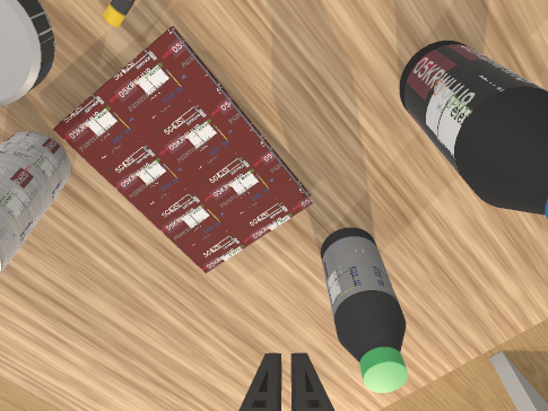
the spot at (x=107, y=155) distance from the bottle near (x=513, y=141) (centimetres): 28.0
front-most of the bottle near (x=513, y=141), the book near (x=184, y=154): bottle
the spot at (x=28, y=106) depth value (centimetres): 36.8
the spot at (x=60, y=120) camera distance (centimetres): 37.4
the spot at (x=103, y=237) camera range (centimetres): 42.7
